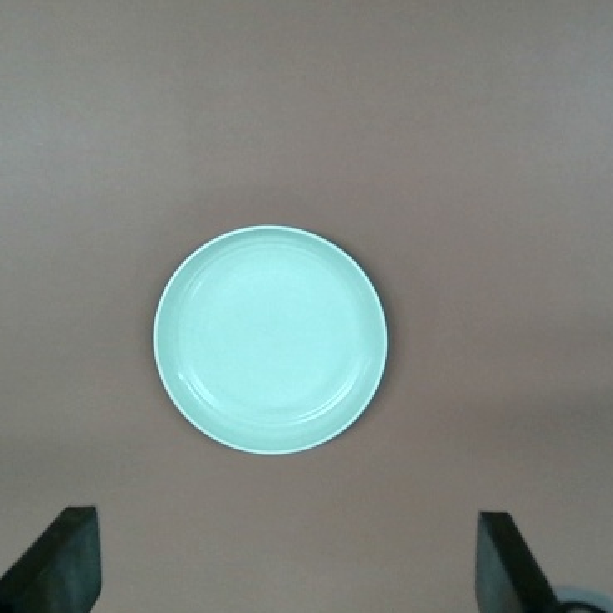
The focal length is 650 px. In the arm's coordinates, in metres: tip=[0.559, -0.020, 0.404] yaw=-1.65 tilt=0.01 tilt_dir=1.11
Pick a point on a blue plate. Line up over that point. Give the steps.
Blue plate: pixel (271, 326)
Where the gripper would land: (325, 308)
Gap right in the image ≈ -0.048 m
Gap up in the image ≈ -0.015 m
Image right, in the arm's axes = (cos(yaw), sin(yaw)) = (cos(-1.65), sin(-1.65)) = (-0.079, -0.997)
Image up, in the arm's axes = (-sin(yaw), cos(yaw)) = (0.997, -0.079)
Move = gap right × image right + gap up × image up = -0.048 × (-0.079, -0.997) + (-0.015) × (0.997, -0.079) = (-0.011, 0.049) m
New position = tip + move = (0.559, -0.020) + (-0.011, 0.049) = (0.548, 0.029) m
Distance to move = √((-0.011)² + 0.049²) = 0.050 m
Lined up before moving (within 0.02 m)? 0.050 ≥ 0.02, so no
